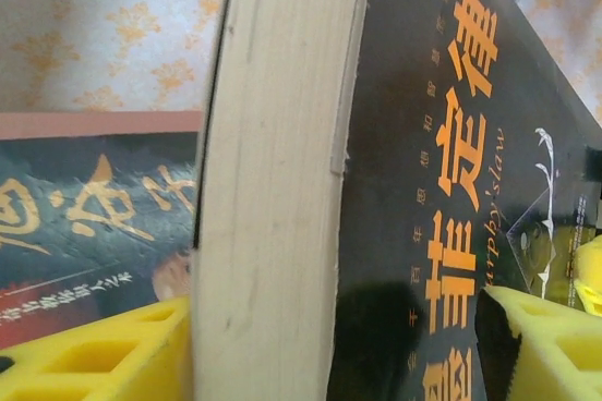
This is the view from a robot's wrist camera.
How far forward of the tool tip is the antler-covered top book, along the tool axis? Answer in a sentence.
The forward offset of the antler-covered top book from the gripper's fingertips along the approach axis is 0.3 in.
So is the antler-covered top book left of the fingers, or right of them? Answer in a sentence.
Relative to the end effector, the antler-covered top book falls on the right.
